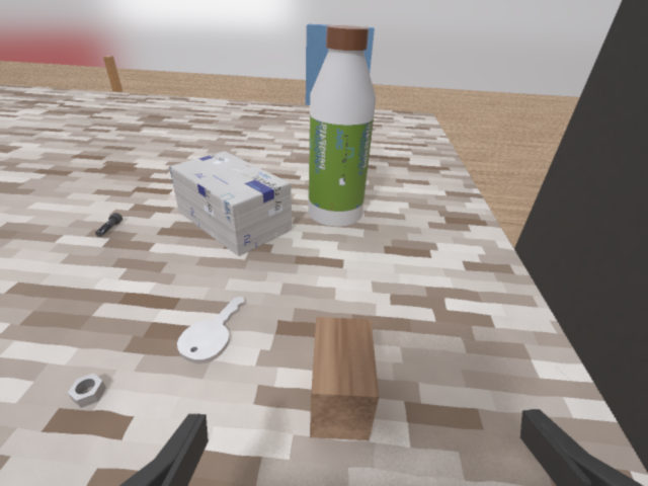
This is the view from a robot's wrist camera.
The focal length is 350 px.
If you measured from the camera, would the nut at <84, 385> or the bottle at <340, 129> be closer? The nut.
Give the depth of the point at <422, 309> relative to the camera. Roughly 23.6 centimetres.
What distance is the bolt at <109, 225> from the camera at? Roughly 29.1 centimetres.
